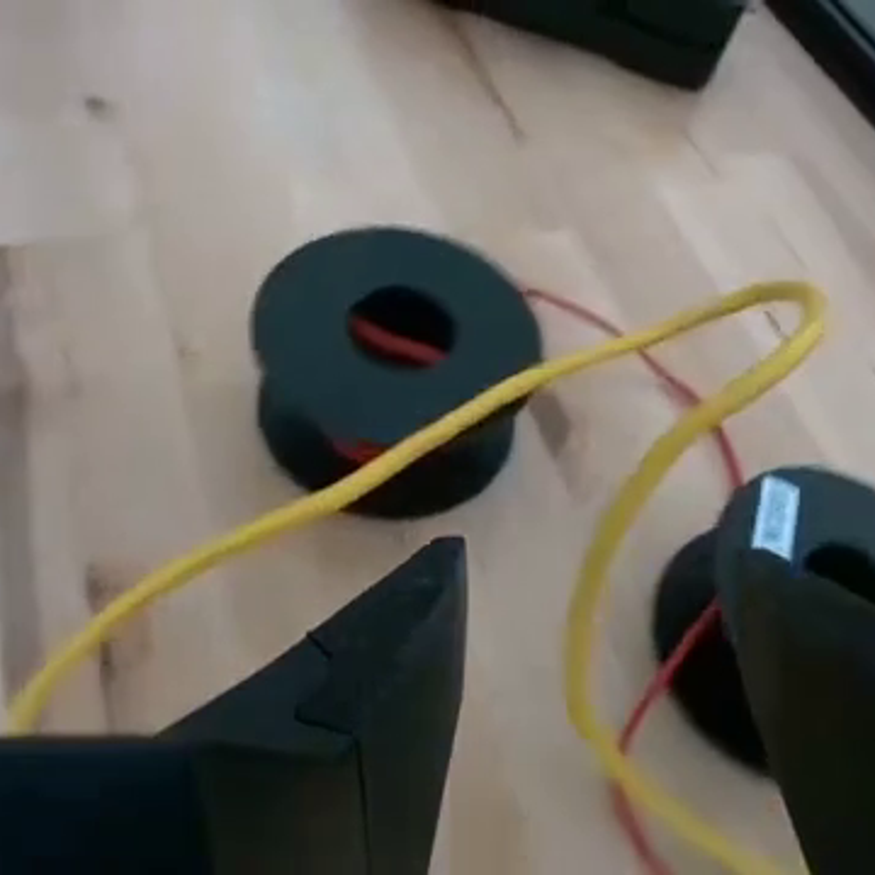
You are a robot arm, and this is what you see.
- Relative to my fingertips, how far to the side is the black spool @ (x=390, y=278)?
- 4.5 cm left, roughly.
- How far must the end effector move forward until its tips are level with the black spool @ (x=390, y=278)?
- Still 9.5 cm.
